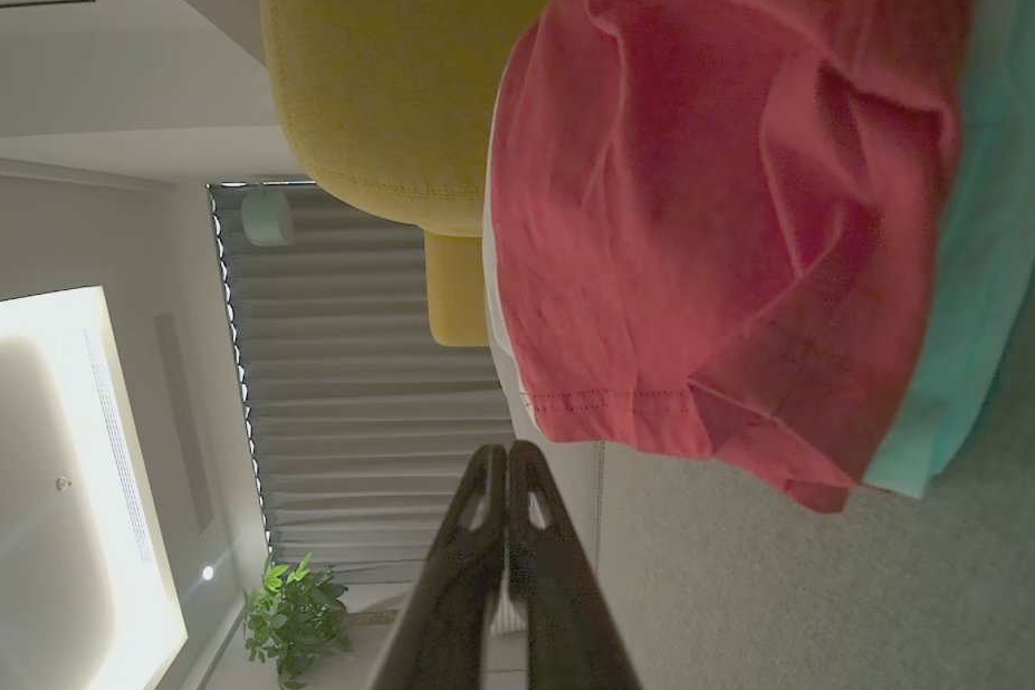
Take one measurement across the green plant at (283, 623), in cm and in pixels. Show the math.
Actual size ~ 70.1 cm
Edge pixels: (249, 655), (334, 578)
Size in the image = sqrt((334 - 249)**2 + (655 - 578)**2) = 115 px
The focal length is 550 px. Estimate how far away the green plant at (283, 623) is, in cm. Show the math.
Depth = focal length * actual size / size in the image = 550 * 70.1 / 115 = 335.3 cm
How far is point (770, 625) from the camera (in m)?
0.200
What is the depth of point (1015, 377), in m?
0.114
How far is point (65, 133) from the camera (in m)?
1.637
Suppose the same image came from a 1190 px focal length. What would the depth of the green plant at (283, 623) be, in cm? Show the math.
Depth = focal length * actual size / size in the image = 1190 * 70.1 / 115 = 725.4 cm
